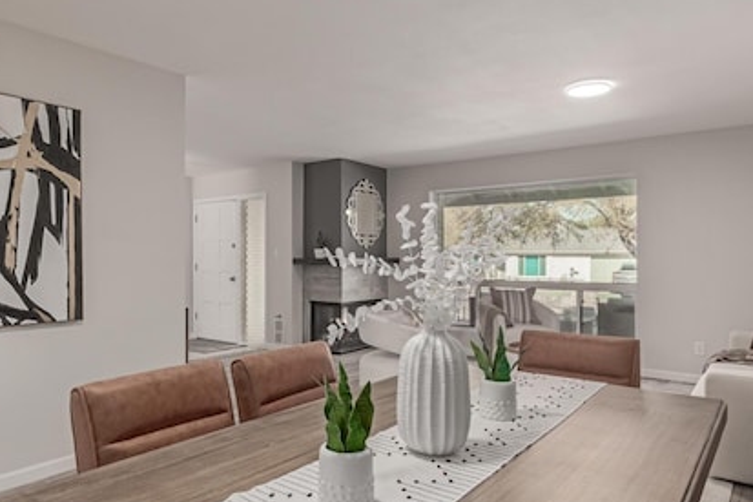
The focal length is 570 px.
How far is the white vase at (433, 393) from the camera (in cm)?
133.8
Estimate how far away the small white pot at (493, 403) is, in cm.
165.3
